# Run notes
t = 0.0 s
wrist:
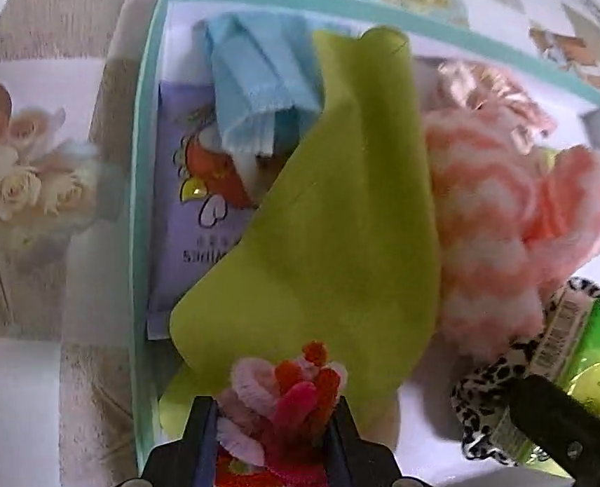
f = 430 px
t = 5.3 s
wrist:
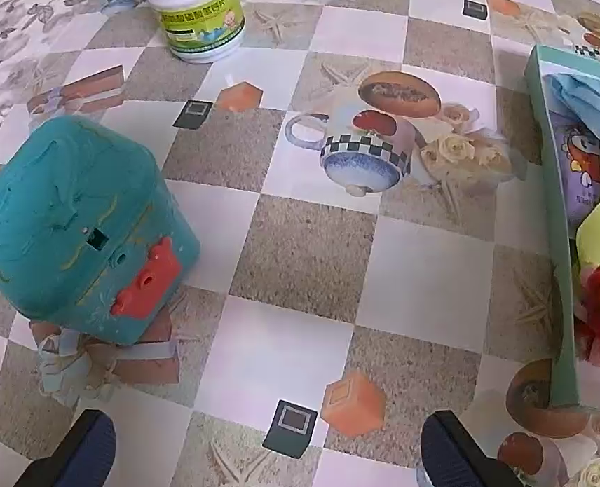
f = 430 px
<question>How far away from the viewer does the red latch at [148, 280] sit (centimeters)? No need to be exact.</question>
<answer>18</answer>
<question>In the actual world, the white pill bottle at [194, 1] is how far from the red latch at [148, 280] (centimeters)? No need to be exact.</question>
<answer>18</answer>
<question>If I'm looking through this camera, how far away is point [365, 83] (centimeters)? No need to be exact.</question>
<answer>27</answer>
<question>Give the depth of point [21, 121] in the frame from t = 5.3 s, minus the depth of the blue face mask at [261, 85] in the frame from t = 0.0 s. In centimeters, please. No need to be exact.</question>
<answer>17</answer>
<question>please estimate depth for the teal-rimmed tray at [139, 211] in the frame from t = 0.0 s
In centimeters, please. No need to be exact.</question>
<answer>13</answer>
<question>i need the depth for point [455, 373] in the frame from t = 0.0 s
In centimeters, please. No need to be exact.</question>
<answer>17</answer>
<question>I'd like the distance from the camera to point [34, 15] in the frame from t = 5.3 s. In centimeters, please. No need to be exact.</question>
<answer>38</answer>
